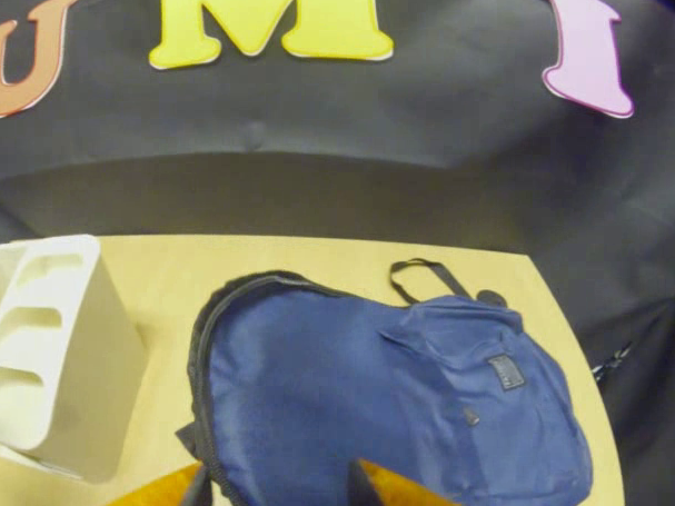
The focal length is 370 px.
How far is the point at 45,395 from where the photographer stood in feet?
0.500

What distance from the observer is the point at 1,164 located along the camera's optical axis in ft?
1.374

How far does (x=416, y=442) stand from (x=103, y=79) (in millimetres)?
611

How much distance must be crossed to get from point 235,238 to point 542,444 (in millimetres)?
504

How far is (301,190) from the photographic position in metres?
0.489

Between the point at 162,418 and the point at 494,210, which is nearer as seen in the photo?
the point at 162,418

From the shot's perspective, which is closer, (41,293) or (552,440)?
(41,293)

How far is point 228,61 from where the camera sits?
392 mm

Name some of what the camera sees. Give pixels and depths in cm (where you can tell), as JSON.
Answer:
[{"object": "blue schoolbag", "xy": [395, 406]}, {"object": "wooden table", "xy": [139, 273], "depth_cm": 45.5}, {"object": "white bookshelf", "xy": [39, 350], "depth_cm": 18.9}]

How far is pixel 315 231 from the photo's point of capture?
0.539 m

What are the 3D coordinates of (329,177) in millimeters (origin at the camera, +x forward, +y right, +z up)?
(474, -8, 116)

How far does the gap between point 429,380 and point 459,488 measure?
0.117m

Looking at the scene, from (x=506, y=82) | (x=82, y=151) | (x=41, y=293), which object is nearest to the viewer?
(x=41, y=293)

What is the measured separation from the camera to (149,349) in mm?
346

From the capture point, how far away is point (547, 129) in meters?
0.396

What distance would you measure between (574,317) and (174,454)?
70.3 cm

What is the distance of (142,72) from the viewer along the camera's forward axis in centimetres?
38.2

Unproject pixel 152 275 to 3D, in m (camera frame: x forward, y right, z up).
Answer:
(0.453, -0.255, -0.028)
